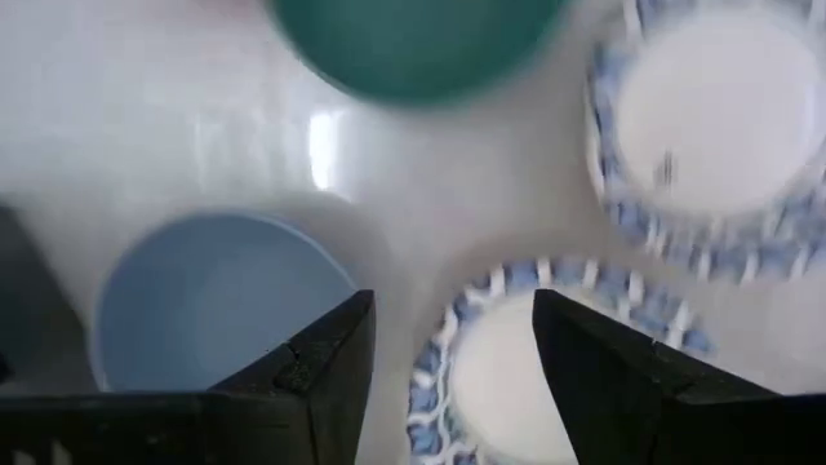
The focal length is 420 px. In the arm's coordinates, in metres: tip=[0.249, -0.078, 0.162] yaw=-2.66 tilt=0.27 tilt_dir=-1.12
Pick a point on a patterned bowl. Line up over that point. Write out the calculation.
Patterned bowl: at (609, 288)
Spot straight below the gripper: (431, 247)
Offset right in the picture ≈ 0.115 m
Offset up in the picture ≈ -0.028 m
Picture right, in the arm's axes = (cos(yaw), sin(yaw)) = (cos(-2.66), sin(-2.66)) = (-0.886, -0.463)
Picture up, in the arm's axes = (-sin(yaw), cos(yaw)) = (0.463, -0.886)
Move = offset right × picture right + offset up × picture up = 0.115 × (-0.886, -0.463) + (-0.028) × (0.463, -0.886) = (-0.115, -0.028) m
Goal = tip + move = (0.249, -0.078) + (-0.115, -0.028) = (0.134, -0.106) m
Distance to move = √((-0.115)² + (-0.028)²) = 0.118 m
Already lined up (within 0.02 m)? 0.118 ≥ 0.02, so no
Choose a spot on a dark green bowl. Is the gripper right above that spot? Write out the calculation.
Dark green bowl: at (411, 52)
Spot straight below the gripper: (431, 247)
Offset right in the picture ≈ -0.012 m
Offset up in the picture ≈ 0.110 m
Picture right, in the arm's axes = (cos(yaw), sin(yaw)) = (cos(-2.66), sin(-2.66)) = (-0.886, -0.463)
Picture up, in the arm's axes = (-sin(yaw), cos(yaw)) = (0.463, -0.886)
Move = offset right × picture right + offset up × picture up = -0.012 × (-0.886, -0.463) + 0.110 × (0.463, -0.886) = (0.062, -0.092) m
Goal = tip + move = (0.249, -0.078) + (0.062, -0.092) = (0.311, -0.170) m
Distance to move = √(0.062² + (-0.092)²) = 0.111 m
Lined up (within 0.02 m)? 0.111 ≥ 0.02, so no
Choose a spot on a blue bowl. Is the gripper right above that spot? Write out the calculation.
Blue bowl: at (227, 279)
Spot straight below the gripper: (431, 247)
Offset right in the picture ≈ -0.125 m
Offset up in the picture ≈ -0.018 m
Picture right, in the arm's axes = (cos(yaw), sin(yaw)) = (cos(-2.66), sin(-2.66)) = (-0.886, -0.463)
Picture up, in the arm's axes = (-sin(yaw), cos(yaw)) = (0.463, -0.886)
Move = offset right × picture right + offset up × picture up = -0.125 × (-0.886, -0.463) + (-0.018) × (0.463, -0.886) = (0.102, 0.074) m
Goal = tip + move = (0.249, -0.078) + (0.102, 0.074) = (0.351, -0.004) m
Distance to move = √(0.102² + 0.074²) = 0.126 m
Lined up (within 0.02 m)? 0.126 ≥ 0.02, so no
